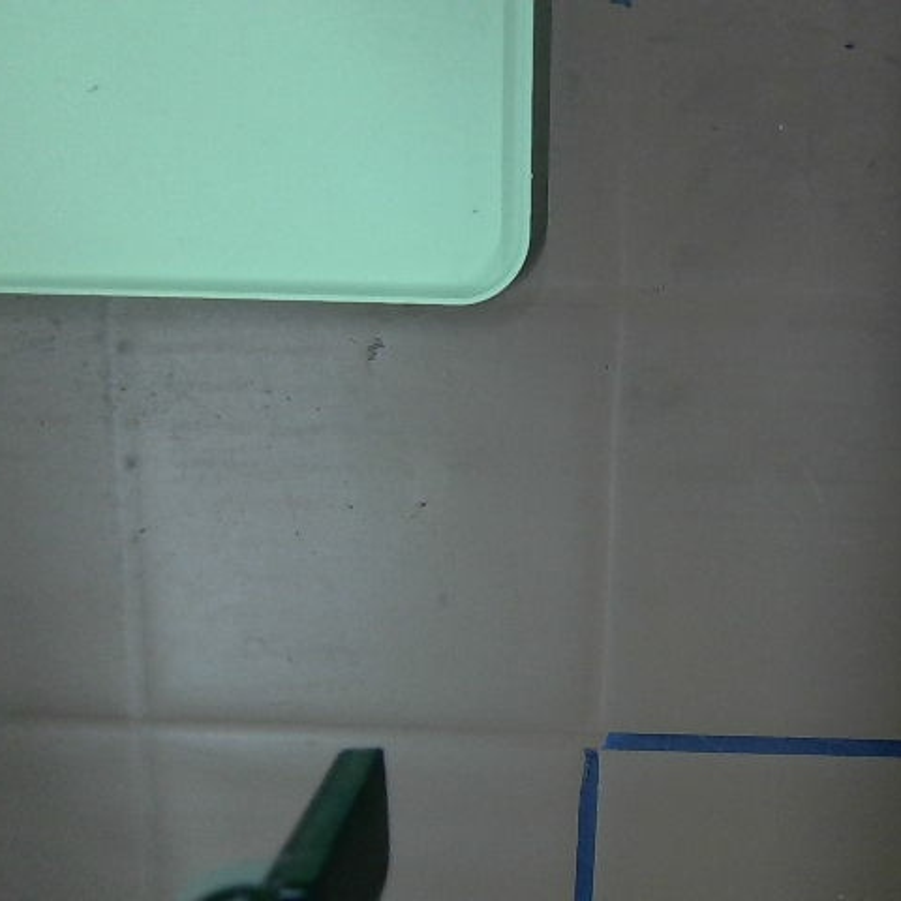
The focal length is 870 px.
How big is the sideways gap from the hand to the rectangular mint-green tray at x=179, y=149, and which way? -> 20.5 cm to the left
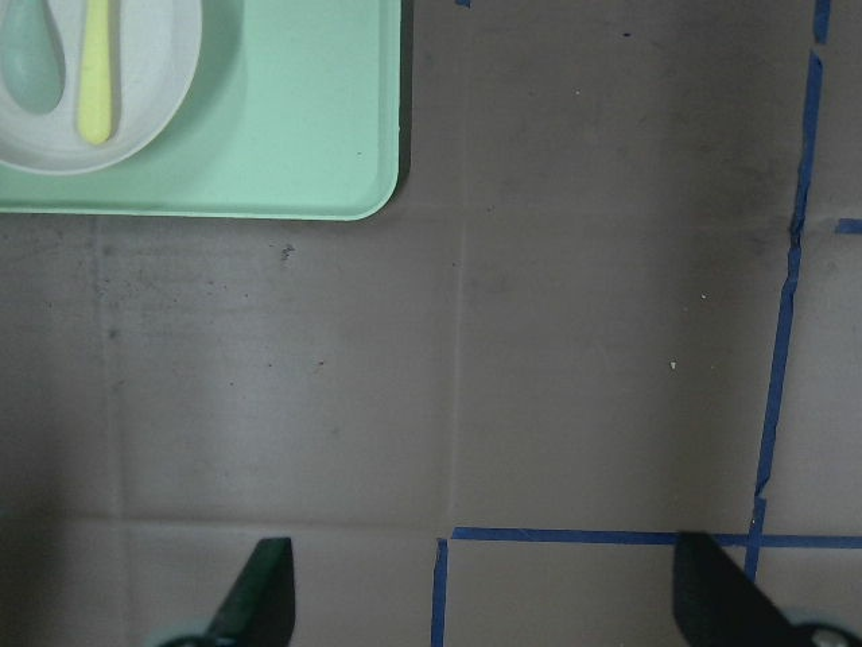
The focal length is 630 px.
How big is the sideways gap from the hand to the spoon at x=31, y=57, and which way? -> 27.7 cm to the left
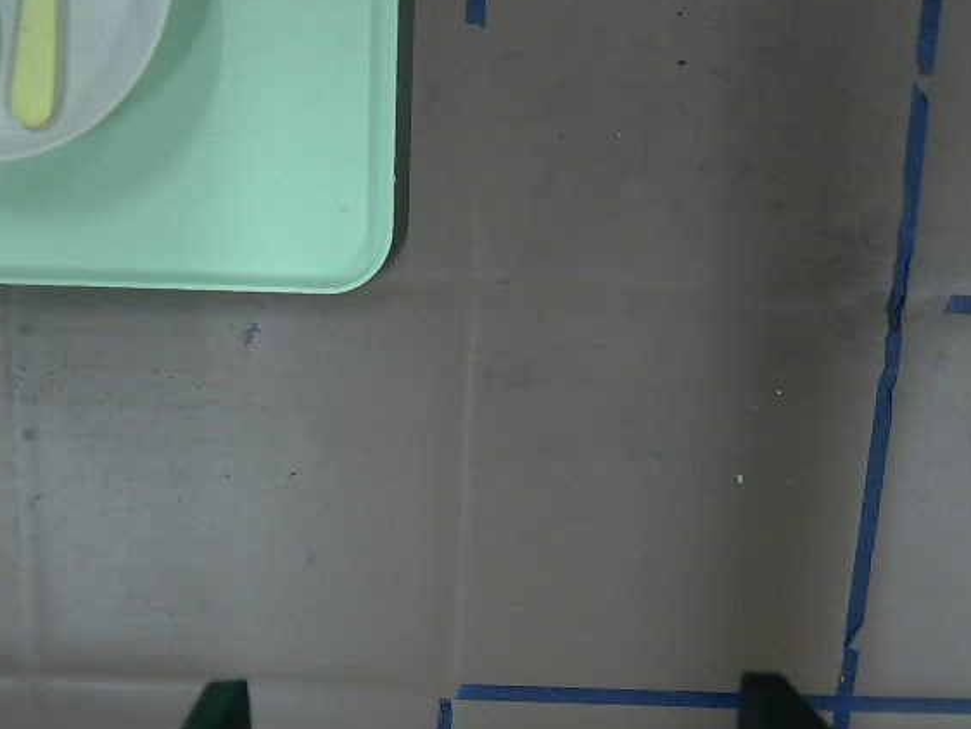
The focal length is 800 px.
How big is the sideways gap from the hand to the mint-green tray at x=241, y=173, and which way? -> 11.4 cm to the left
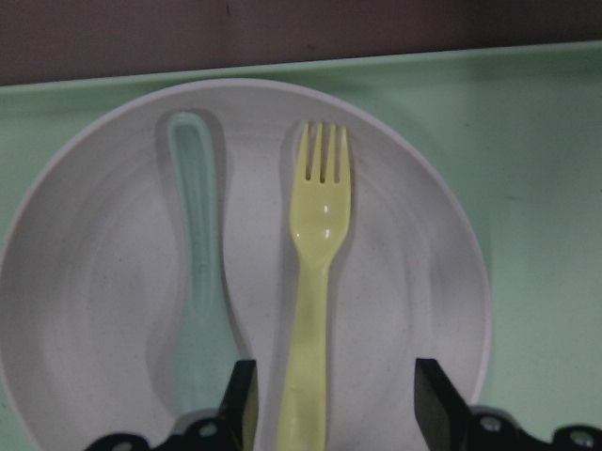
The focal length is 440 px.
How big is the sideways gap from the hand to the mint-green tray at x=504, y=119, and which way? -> 7.6 cm to the right
